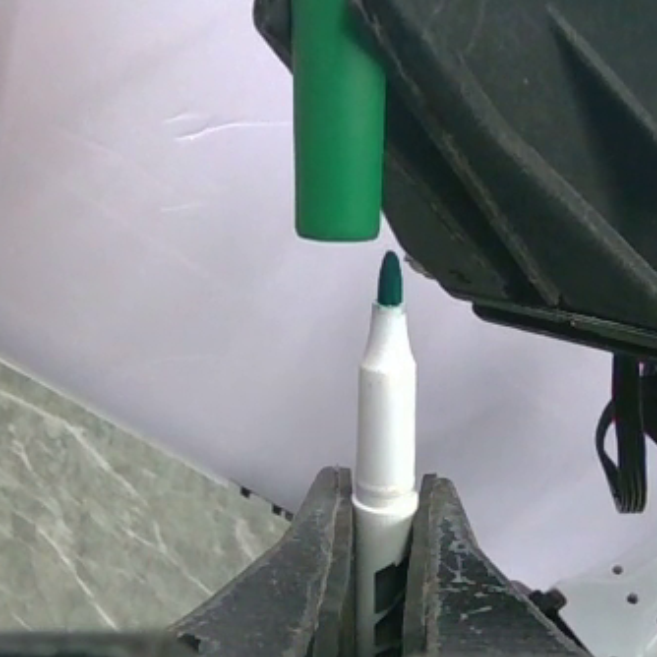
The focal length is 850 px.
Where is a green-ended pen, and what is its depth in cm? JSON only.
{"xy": [339, 75], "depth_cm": 9.9}
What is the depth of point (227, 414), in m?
0.677
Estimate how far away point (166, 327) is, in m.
0.642
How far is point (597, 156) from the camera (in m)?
0.130
